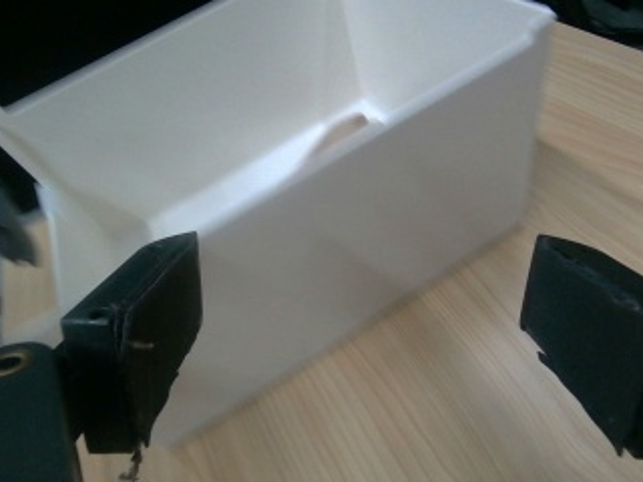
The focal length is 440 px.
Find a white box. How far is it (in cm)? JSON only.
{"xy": [163, 145], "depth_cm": 36.4}
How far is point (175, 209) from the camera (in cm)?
40.0
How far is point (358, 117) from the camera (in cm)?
41.3
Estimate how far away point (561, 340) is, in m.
0.087
